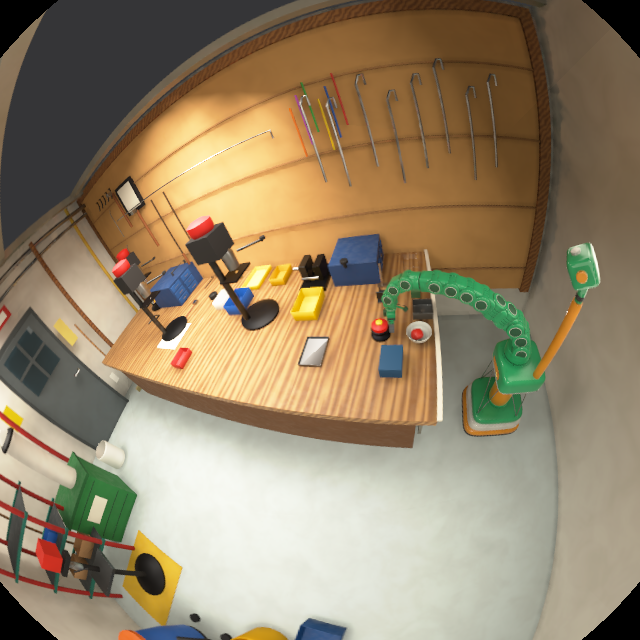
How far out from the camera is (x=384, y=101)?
3.776 ft

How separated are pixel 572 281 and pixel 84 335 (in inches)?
177.04

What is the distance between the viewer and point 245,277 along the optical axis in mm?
2514

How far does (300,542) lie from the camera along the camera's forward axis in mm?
1383

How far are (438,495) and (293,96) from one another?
3046 mm

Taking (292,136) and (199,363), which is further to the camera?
(199,363)

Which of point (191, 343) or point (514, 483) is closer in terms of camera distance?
point (514, 483)

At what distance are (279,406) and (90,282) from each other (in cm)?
374.3

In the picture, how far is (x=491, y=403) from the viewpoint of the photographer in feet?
4.71

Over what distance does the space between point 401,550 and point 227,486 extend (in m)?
1.60

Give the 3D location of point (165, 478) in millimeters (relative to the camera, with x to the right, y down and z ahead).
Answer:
(-1726, 1770, 2009)

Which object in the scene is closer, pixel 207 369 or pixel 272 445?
pixel 207 369

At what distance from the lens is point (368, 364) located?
135.9cm

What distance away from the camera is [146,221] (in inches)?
92.62

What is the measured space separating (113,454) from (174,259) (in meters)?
2.75

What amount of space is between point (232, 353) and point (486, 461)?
213.8cm

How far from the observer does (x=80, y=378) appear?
2.32 m

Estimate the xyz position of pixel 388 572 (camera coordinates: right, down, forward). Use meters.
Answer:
(0.482, 1.777, 1.056)

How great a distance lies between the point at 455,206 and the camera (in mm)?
1560

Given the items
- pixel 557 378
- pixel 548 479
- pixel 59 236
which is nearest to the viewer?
pixel 548 479

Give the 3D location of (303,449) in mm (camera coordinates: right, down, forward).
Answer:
(-144, 1133, 1978)

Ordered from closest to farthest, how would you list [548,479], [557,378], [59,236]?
[548,479]
[557,378]
[59,236]

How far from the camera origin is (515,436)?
142.6 centimetres
